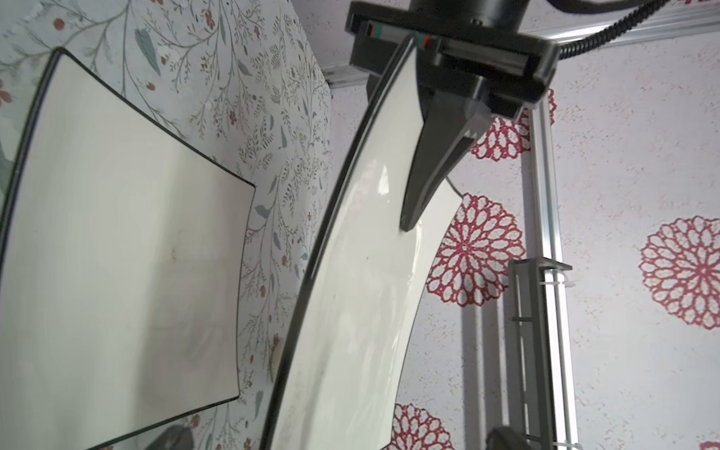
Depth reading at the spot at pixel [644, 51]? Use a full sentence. Looking through the camera, the spot at pixel [644, 51] is about 70.1 centimetres away.
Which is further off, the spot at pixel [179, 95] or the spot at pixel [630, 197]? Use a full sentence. Of the spot at pixel [179, 95] and the spot at pixel [630, 197], the more distant from the viewpoint is the spot at pixel [630, 197].
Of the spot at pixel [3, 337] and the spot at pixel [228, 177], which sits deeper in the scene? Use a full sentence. Comparing the spot at pixel [3, 337] with the spot at pixel [228, 177], the object at greater depth is the spot at pixel [228, 177].
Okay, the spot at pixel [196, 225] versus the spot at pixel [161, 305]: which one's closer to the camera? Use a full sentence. Of the spot at pixel [196, 225] and the spot at pixel [161, 305], the camera is closer to the spot at pixel [161, 305].
